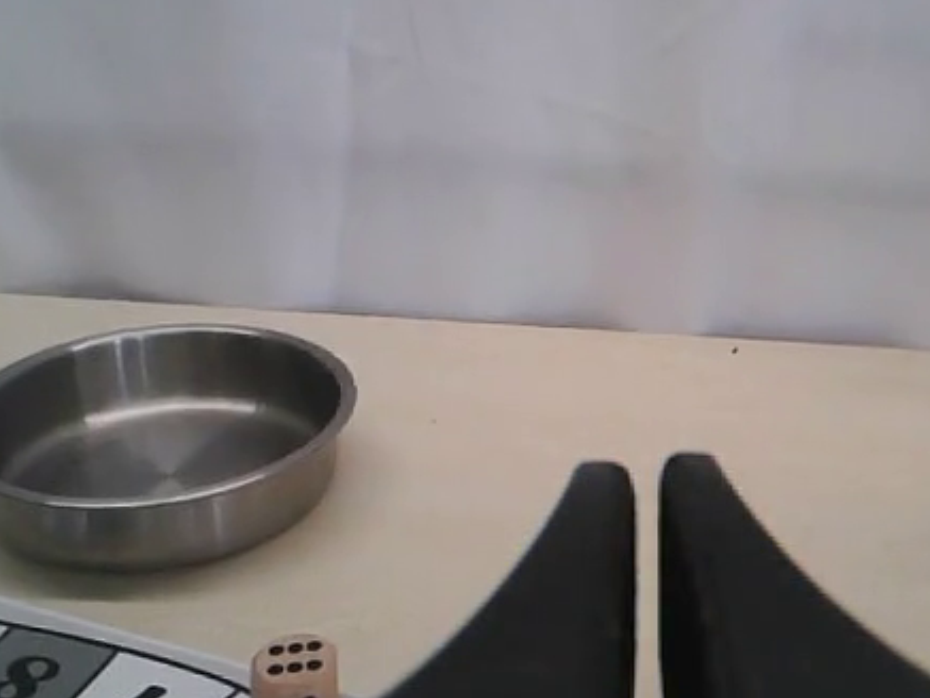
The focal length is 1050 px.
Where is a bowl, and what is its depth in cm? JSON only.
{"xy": [160, 447], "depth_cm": 54.8}
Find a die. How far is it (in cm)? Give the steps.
Pixel: (296, 694)
Opposite edges: (252, 693), (339, 693)
Span in pixels = 339 − 252 = 87 px
Real span ≈ 2.9 cm
Depth = focal length × real span ÷ span in pixels = 1050 × 2.9 ÷ 87 = 35.0 cm
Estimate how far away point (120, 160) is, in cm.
68.6
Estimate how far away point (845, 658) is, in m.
0.073
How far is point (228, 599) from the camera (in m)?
0.450
